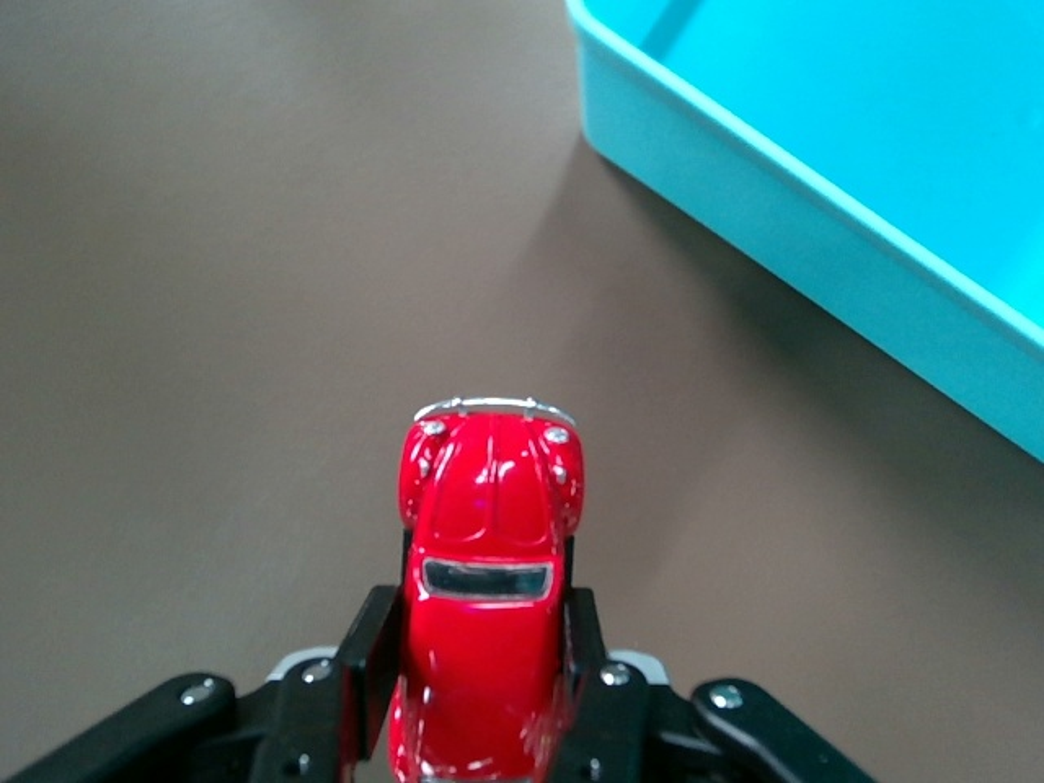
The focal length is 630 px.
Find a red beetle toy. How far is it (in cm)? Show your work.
Location: (486, 588)
Endpoints: (403, 587), (563, 594)
Span in pixels = √((563 - 403)² + (594 - 587)²) = 160 px
Physical span ≈ 3.5 cm
Depth = focal length · physical span / span in pixels = 630 · 3.5 / 160 = 13.8 cm
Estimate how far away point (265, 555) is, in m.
0.287
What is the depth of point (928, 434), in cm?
28.6
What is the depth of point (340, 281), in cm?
29.1
